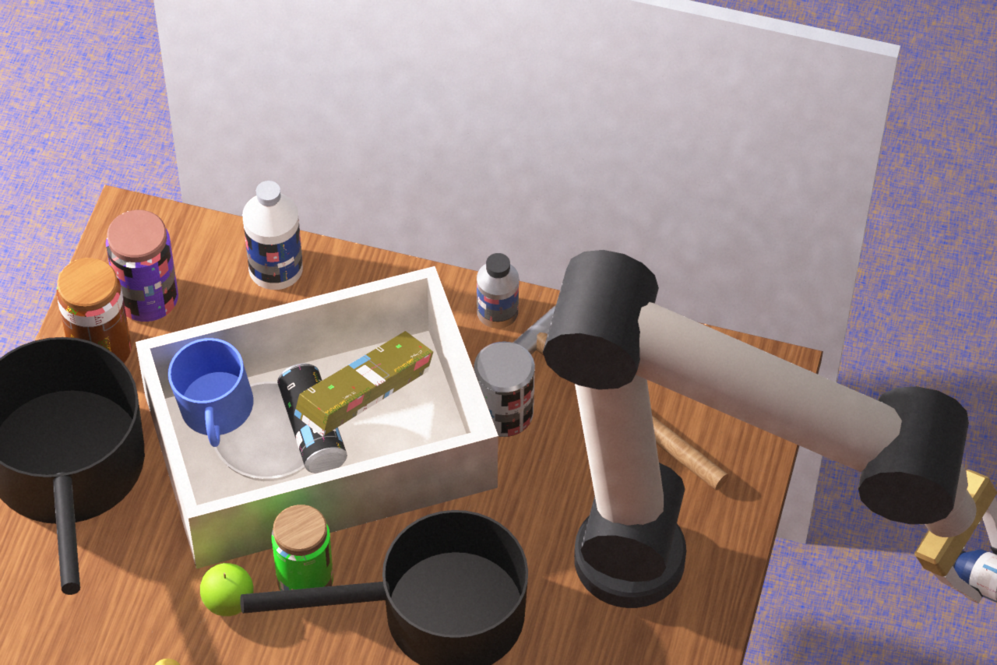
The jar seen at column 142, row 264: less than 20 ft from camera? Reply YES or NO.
YES
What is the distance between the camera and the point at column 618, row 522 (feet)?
10.8 ft
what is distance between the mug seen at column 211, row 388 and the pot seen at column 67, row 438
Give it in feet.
0.6 ft
